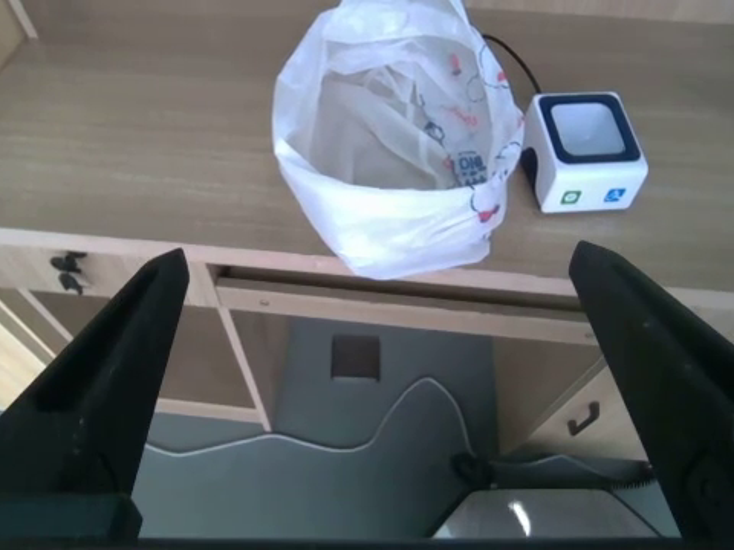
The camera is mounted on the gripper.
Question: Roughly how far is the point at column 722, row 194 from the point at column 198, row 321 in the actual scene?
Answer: 86.8cm

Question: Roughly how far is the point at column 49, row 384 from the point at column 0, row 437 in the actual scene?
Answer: 1.2cm

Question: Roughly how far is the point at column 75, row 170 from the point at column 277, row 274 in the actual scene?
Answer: 23.2cm

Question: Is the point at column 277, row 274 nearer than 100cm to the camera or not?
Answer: yes

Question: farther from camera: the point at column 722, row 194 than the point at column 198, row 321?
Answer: no

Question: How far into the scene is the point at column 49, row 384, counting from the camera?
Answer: 8.4cm

